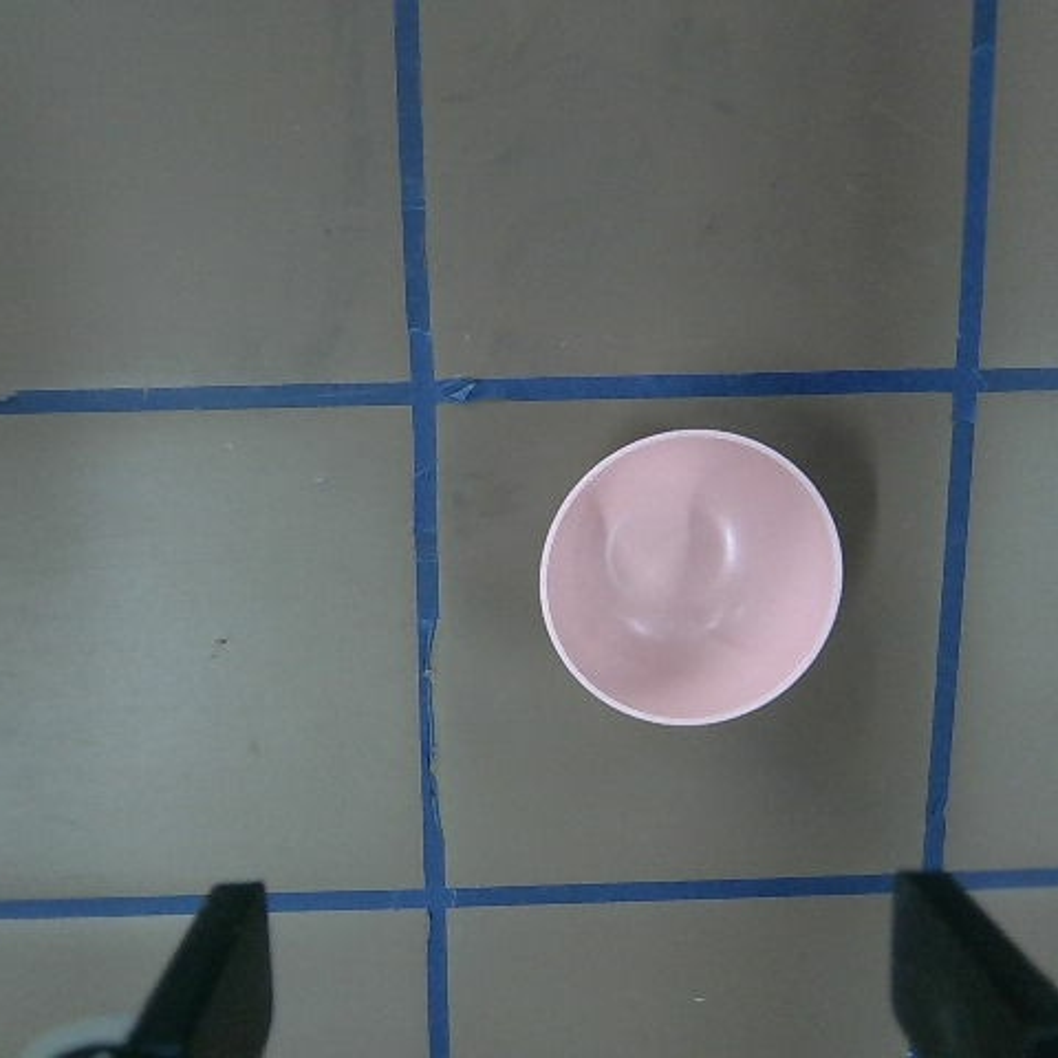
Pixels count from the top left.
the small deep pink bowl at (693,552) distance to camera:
45 cm
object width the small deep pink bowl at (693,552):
12 cm
